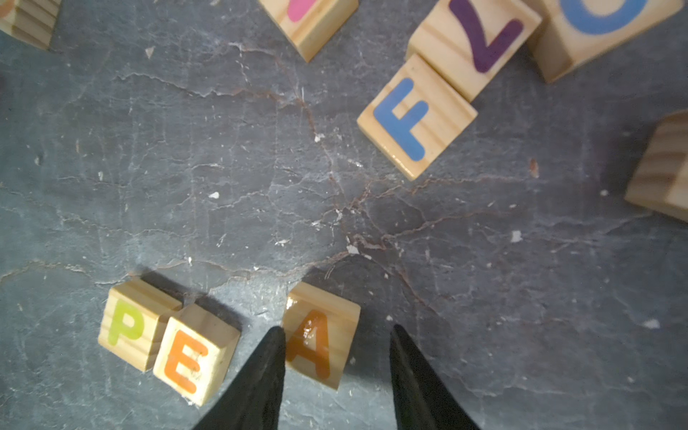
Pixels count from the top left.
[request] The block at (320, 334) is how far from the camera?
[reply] 3.8 in
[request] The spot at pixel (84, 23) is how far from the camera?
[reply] 5.1 in
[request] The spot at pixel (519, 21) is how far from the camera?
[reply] 3.0 in
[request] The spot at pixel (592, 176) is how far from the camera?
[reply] 3.5 in
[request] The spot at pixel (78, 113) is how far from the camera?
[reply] 5.2 in
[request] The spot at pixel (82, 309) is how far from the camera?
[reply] 5.5 in
